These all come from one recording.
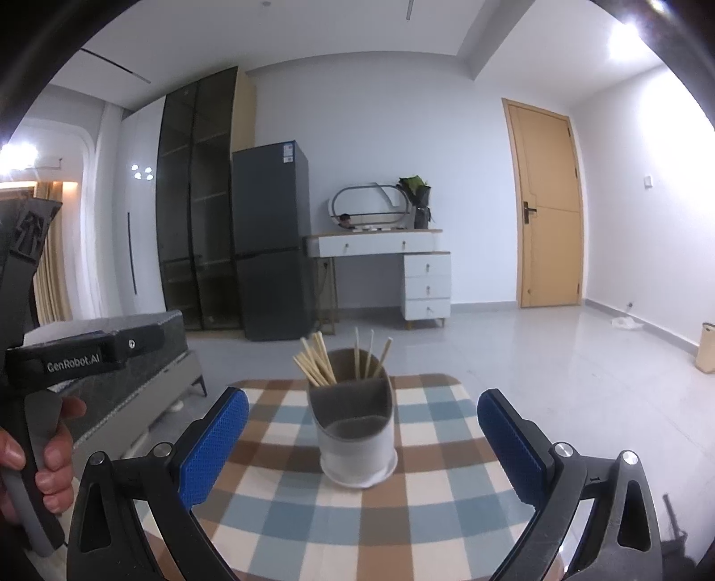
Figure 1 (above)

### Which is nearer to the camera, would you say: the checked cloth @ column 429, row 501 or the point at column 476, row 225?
The checked cloth @ column 429, row 501, by the look of it.

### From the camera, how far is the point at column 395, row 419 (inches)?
Its depth is about 19.7 in.

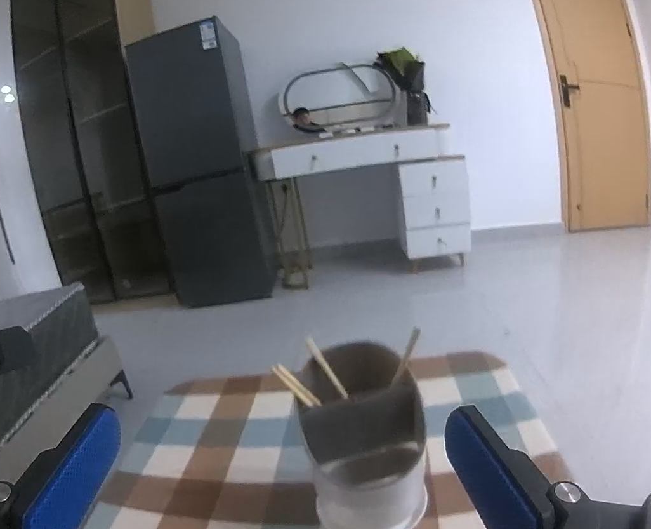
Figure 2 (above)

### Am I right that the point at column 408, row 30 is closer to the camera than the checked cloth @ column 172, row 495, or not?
no

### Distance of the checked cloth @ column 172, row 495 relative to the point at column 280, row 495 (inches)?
approx 5.4 in

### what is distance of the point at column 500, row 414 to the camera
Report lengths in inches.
Roughly 18.3 in from the viewpoint.

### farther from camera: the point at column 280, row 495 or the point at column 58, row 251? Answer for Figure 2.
The point at column 58, row 251 lies farther out.

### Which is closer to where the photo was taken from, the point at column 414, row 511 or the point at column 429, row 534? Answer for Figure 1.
The point at column 429, row 534 is closest.

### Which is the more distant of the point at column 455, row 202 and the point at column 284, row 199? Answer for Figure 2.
The point at column 284, row 199 lies farther out.

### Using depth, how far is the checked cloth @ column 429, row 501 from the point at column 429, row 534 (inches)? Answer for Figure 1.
The distance is about 2.2 in.

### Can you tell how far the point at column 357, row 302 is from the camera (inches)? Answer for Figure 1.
Approximately 95.7 in.

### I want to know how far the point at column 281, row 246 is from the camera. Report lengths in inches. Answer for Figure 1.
That's 69.1 in.

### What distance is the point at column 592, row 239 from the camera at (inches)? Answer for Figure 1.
The camera is 83.9 in from the point at column 592, row 239.

